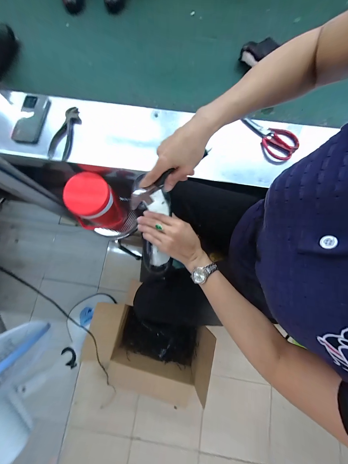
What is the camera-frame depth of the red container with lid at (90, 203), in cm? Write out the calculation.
Opposite edges: (62, 200), (118, 200)
Real size across the line of sight ≈ 20.8 cm
Size in pixels = 118 − 62 = 56 px
Focal length ≈ 170 px
Distance from the camera = focal length × real size ÷ size in pixels = 170 × 20.8 ÷ 56 = 63.1 cm
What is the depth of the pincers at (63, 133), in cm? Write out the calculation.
Opposite edges: (70, 107), (51, 159)
Real size across the line of sight ≈ 17.6 cm
Size in pixels = √((70 − 51)² + (159 − 107)²) = 55 px
Distance from the camera = focal length × real size ÷ size in pixels = 170 × 17.6 ÷ 55 = 54.4 cm
